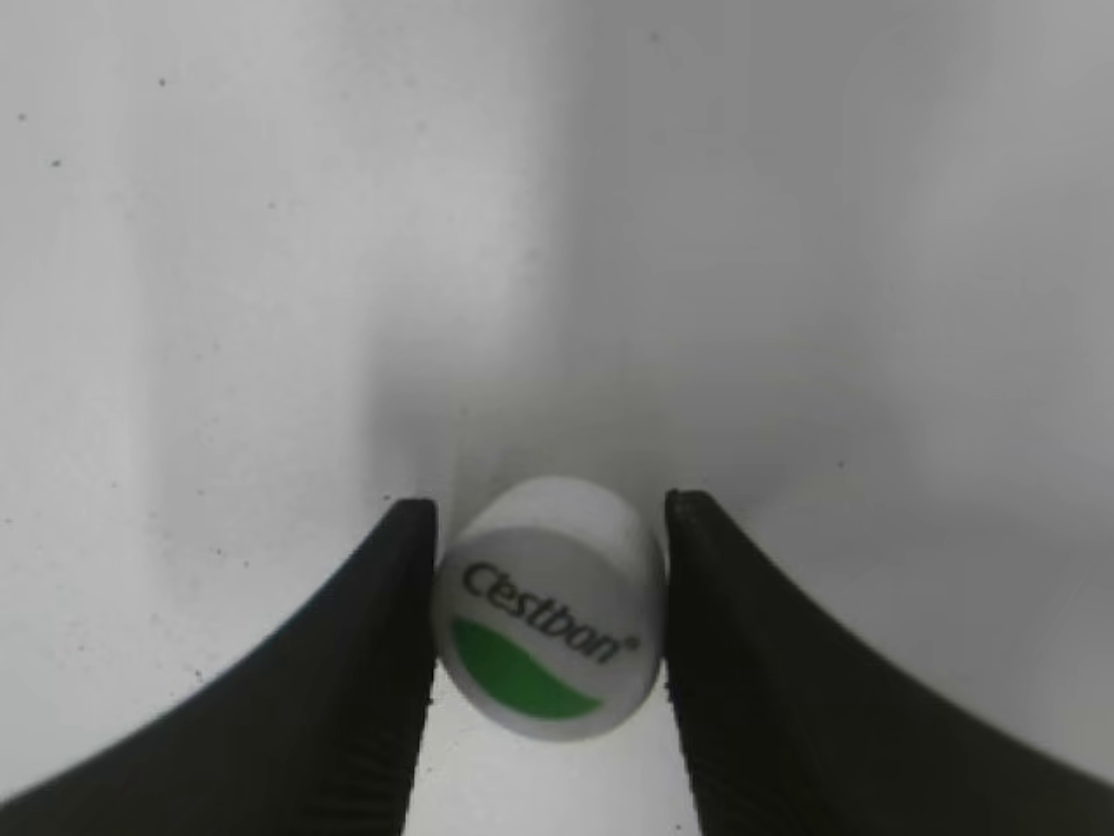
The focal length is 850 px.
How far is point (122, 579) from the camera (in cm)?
12.5
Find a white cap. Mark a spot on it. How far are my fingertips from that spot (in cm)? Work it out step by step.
Where the fingertips would meet: at (552, 565), depth: about 12.1 cm
White cap: at (550, 584), depth: about 10.2 cm
Ahead = object depth - fingertip depth = 10.2 - 12.1 = -1.9 cm
Right of the fingertips: about 0.0 cm
Down from the fingertips: about -0.2 cm
Total distance = sqrt(ahead^2 + right^2 + down^2) = sqrt((-1.9)^2 + 0.0^2 + (-0.2)^2) = 1.9 cm
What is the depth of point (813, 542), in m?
0.118
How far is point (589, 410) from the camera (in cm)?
11.4
